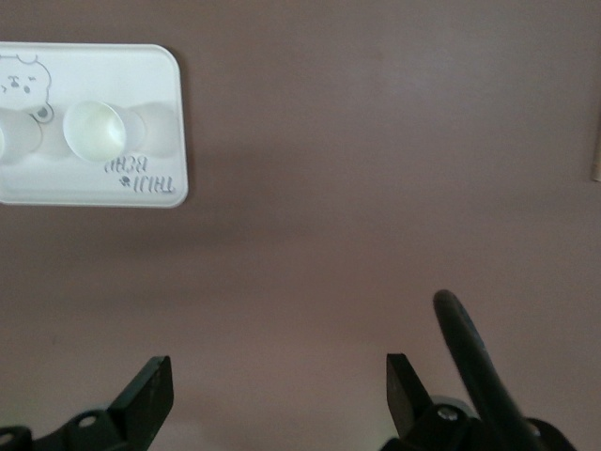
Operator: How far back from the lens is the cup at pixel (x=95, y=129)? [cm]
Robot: 47.2 cm.
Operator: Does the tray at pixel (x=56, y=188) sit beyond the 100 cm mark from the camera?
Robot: No.
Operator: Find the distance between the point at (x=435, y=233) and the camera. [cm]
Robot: 54.3 cm.
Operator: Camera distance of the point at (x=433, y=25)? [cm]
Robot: 46.2 cm.
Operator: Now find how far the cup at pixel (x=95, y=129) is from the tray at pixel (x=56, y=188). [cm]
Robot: 14.0 cm.
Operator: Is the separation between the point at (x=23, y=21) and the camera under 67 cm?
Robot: Yes.
